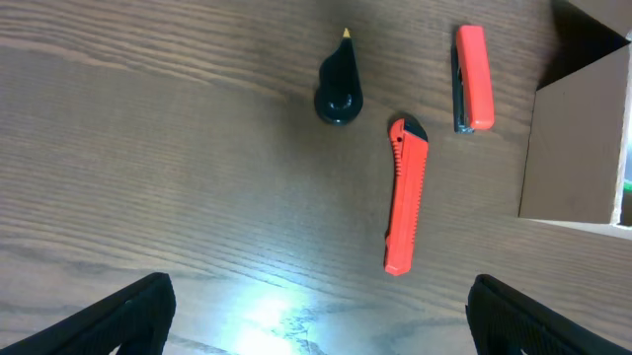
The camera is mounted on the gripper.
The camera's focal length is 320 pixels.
What is the forward (approach-axis) distance from the jaw tips to the red cutter located at 407,133?
Answer:
22.3 centimeters from the fingertips.
How far to the left or right of where the gripper is pointing is the box located at 574,196?
Answer:
21.0 centimeters right or so.
Tell me the sideways distance I'd have to cover to line up with the red cutter located at 407,133.
Answer:
It comes to 8.5 centimeters right.
How far must the jaws travel forward to reach the level of the box located at 574,196?
Answer:
I'd say 15.7 centimeters.
